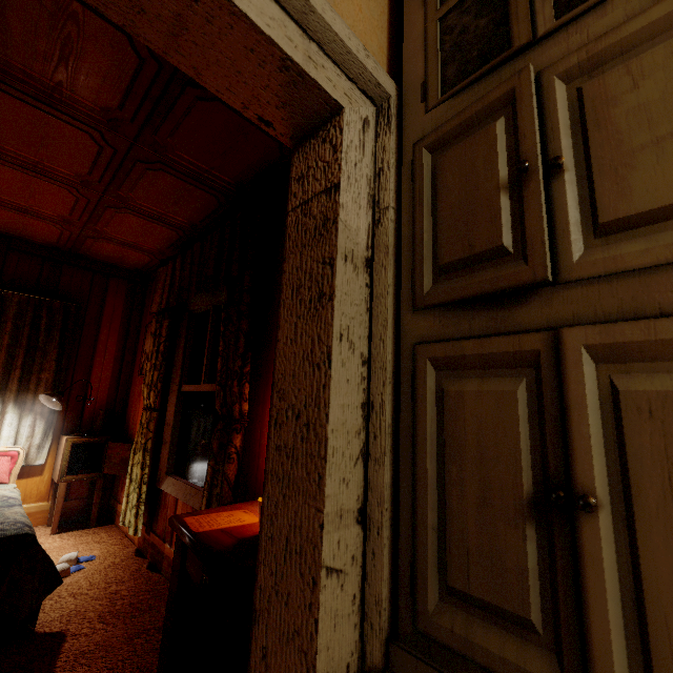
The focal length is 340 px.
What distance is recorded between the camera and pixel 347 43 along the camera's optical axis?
864 millimetres

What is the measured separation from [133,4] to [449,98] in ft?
2.41

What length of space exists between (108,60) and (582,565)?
8.19 feet

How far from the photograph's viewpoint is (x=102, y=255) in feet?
12.7

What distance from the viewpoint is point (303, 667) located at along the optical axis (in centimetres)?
66

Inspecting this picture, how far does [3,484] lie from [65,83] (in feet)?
10.7

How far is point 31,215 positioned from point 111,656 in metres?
3.48

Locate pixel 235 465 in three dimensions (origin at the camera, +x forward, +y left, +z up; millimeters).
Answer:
(1930, 582, -739)

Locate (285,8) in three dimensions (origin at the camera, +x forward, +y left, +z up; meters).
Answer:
(0.77, 0.12, 0.75)

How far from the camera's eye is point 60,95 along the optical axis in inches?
71.9

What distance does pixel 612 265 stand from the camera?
566 millimetres

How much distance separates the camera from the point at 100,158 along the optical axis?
7.54 feet

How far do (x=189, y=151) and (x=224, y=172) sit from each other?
25cm

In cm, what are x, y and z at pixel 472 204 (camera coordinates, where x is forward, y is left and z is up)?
(75, -30, 29)

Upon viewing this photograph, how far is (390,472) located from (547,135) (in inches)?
31.3

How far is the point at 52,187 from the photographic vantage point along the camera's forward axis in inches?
104

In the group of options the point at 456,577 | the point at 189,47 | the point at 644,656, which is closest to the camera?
the point at 644,656

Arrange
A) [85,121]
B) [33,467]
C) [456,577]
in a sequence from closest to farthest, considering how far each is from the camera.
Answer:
1. [456,577]
2. [85,121]
3. [33,467]

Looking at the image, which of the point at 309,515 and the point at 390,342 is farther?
the point at 390,342

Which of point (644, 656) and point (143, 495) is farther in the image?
point (143, 495)

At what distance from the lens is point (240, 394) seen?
2.01 meters

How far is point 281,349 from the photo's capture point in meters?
0.90

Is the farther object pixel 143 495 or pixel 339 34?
pixel 143 495
